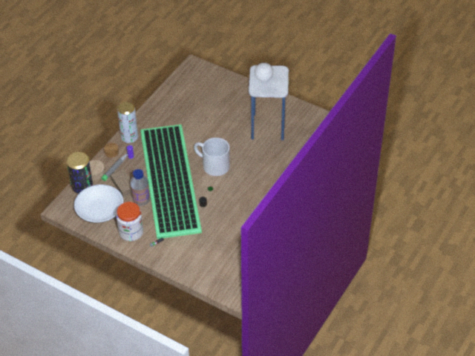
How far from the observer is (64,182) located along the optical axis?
415.5 centimetres

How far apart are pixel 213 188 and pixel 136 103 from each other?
128.3 cm

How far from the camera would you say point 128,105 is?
10.797 ft

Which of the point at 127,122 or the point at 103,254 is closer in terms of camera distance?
the point at 127,122

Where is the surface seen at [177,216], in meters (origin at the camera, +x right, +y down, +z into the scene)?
(-0.174, 0.113, 3.152)

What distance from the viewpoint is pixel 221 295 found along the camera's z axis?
2.987 m

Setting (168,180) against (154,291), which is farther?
(154,291)

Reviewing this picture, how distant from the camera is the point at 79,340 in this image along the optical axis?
9.383ft

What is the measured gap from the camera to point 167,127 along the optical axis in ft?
11.143

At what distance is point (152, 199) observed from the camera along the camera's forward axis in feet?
10.503

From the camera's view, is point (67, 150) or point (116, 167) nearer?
point (116, 167)

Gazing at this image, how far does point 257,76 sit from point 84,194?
0.621m

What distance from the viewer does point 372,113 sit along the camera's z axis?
3.214m

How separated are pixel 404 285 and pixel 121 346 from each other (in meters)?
1.390

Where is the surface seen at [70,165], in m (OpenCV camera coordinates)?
(-0.486, -0.036, 3.149)

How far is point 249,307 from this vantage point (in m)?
2.897

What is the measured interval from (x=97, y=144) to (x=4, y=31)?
2.717ft
